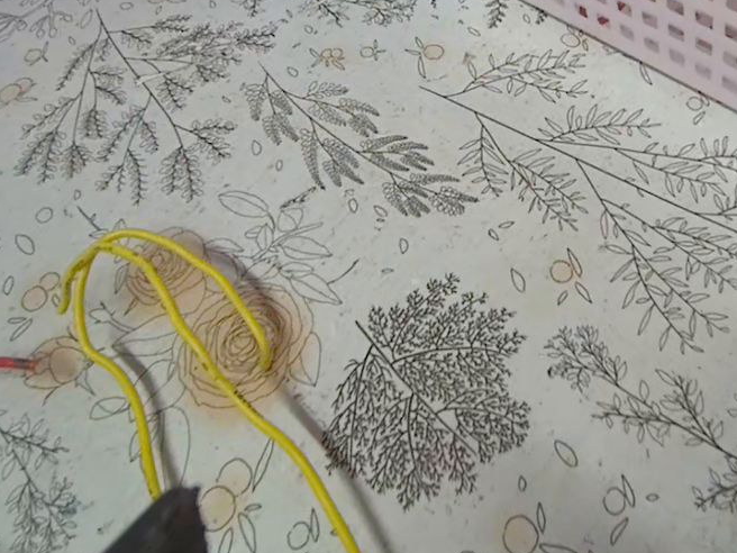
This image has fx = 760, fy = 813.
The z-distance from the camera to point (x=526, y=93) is 276mm.
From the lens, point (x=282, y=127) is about 291mm away.
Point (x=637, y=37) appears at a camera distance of 252mm.
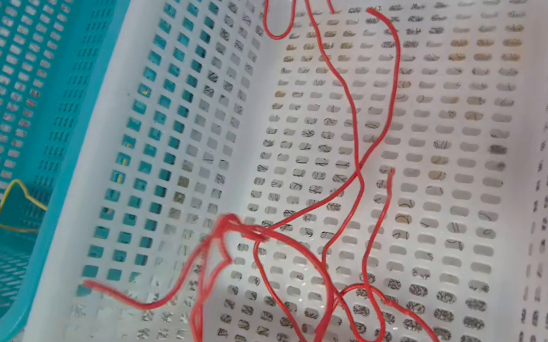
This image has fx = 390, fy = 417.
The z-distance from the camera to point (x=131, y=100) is 243mm.
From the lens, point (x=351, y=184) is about 255mm away.
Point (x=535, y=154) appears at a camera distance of 200mm.
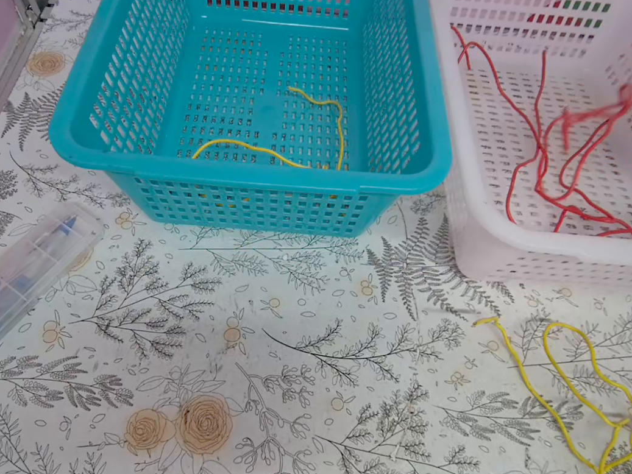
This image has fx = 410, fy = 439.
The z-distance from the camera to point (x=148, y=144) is 370mm.
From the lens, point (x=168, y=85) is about 424mm away.
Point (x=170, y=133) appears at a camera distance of 407mm.
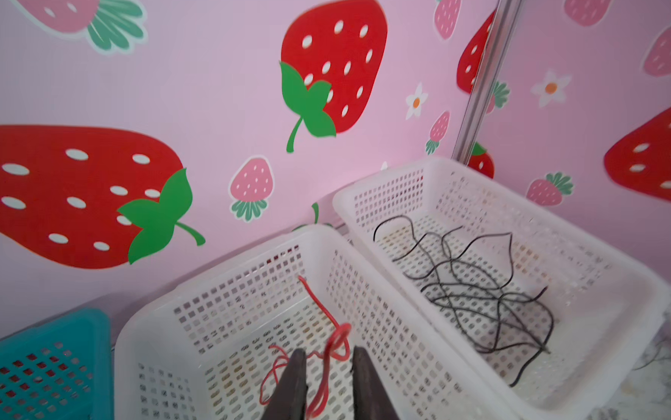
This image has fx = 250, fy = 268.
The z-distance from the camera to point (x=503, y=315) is 368mm.
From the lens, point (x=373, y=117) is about 456mm away.
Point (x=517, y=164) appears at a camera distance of 599mm.
